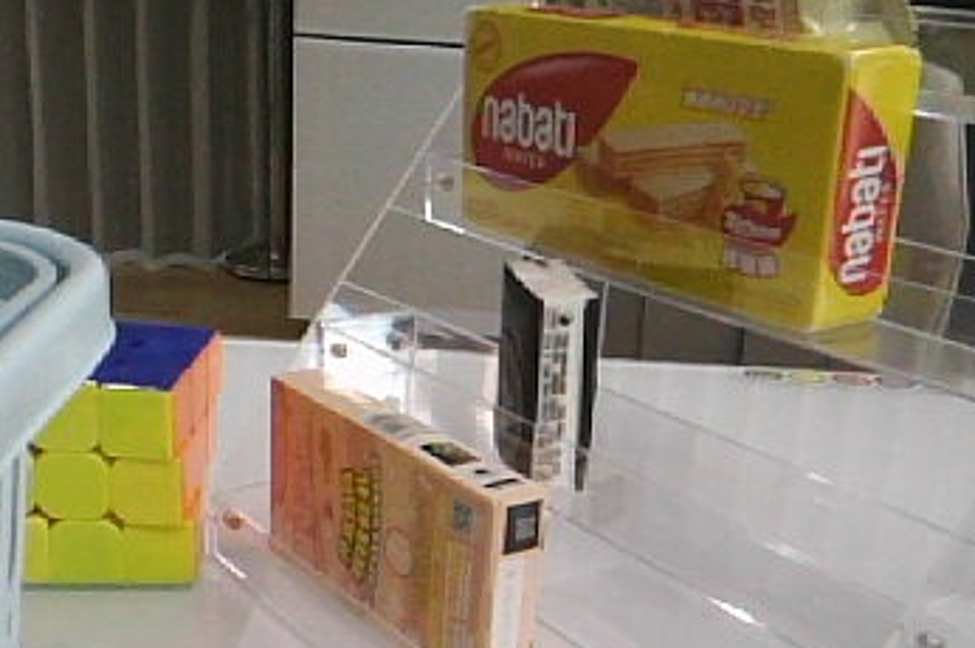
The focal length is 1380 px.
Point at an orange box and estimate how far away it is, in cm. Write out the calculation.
Position in the image: (711, 162)
Edge pixels: (669, 289), (697, 26)
Size in pixels = √((697 − 669)² + (289 − 26)²) = 264 px
Actual size ≈ 9.1 cm
Distance = focal length × actual size / size in pixels = 1380 × 9.1 / 264 = 47.6 cm
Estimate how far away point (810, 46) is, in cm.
44.3
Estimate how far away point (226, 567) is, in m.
0.60
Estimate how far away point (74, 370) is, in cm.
31.0
